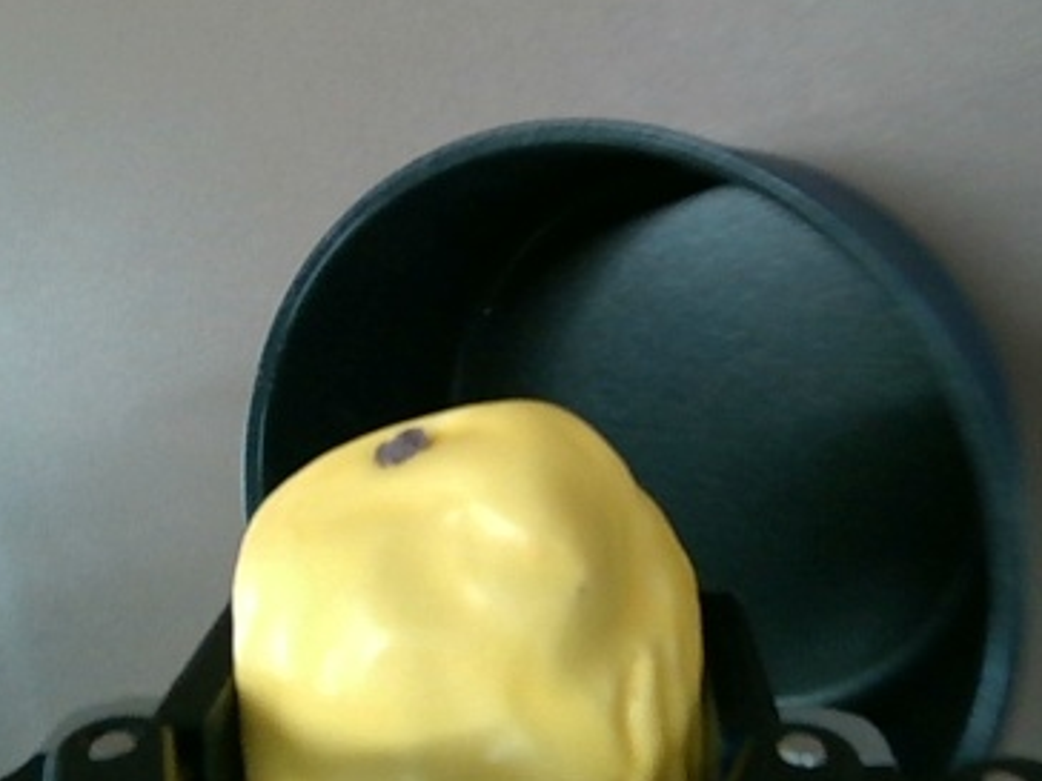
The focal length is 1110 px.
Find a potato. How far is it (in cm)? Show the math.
Location: (473, 667)
Endpoints: (236, 697), (706, 648)
Apparent size = sqrt((706 - 236)^2 + (697 - 648)^2) = 473 px
Actual size ≈ 5.6 cm
Distance = focal length * actual size / apparent size = 1110 * 5.6 / 473 = 13.1 cm
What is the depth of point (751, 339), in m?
0.279
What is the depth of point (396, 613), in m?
0.127
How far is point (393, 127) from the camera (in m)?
0.334
